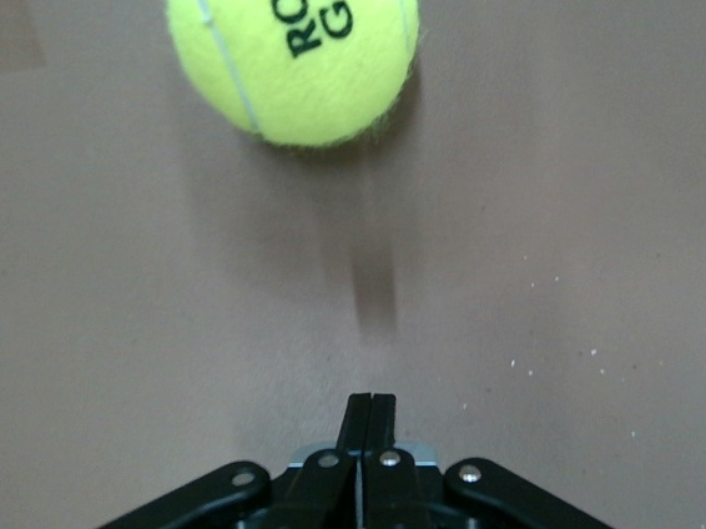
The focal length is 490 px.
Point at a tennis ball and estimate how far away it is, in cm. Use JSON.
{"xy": [294, 28], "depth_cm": 11.1}
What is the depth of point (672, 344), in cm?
21.1
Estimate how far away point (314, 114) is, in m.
0.125
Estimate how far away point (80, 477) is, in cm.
18.9
